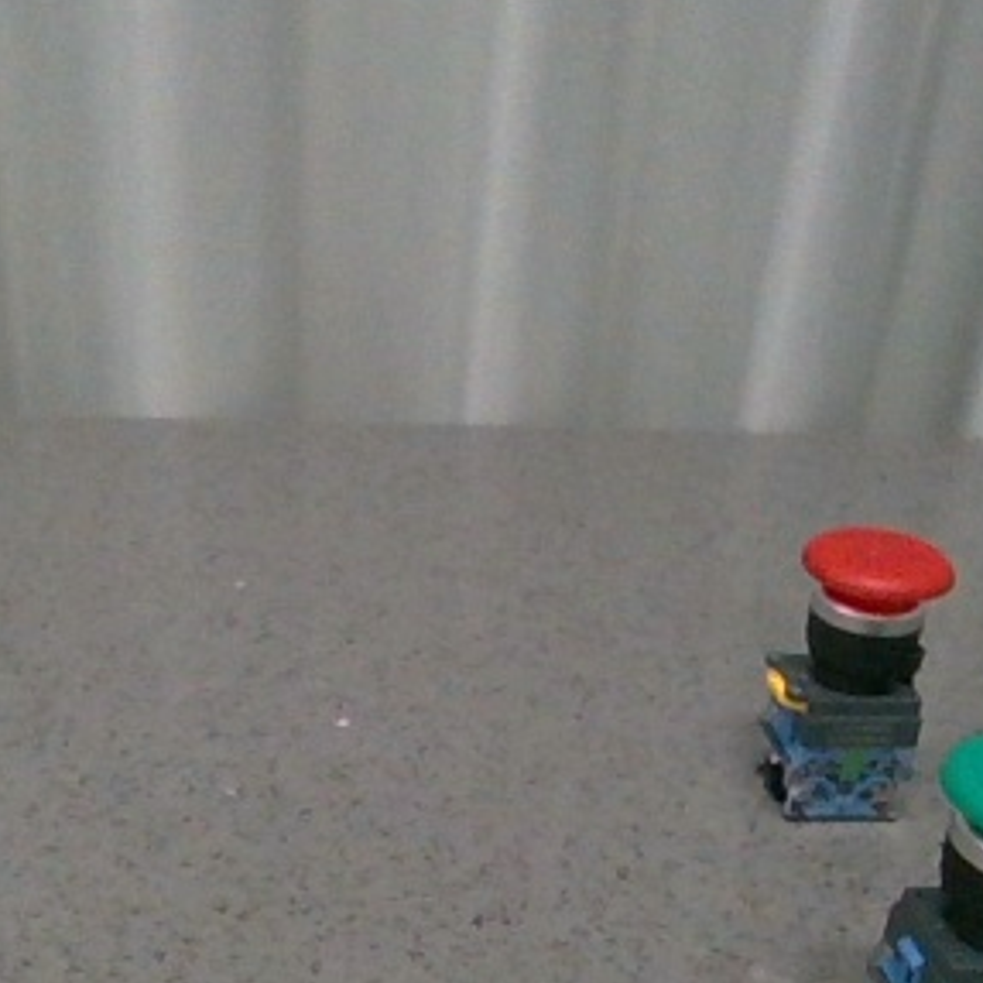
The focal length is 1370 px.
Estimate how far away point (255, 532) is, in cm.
56.0
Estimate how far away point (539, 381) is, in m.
0.680
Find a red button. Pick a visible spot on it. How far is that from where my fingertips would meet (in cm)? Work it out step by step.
Where the fingertips would meet: pixel (433, 976), depth: about 10.2 cm
Red button: pixel (881, 573), depth: about 35.2 cm
Forward = object depth - fingertip depth = 35.2 - 10.2 = 25.0 cm
Right of the fingertips: about 13.8 cm
Down from the fingertips: about -5.1 cm
Distance = sqrt(forward^2 + right^2 + down^2) = sqrt(25.0^2 + 13.8^2 + (-5.1)^2) = 29.0 cm
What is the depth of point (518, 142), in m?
0.621
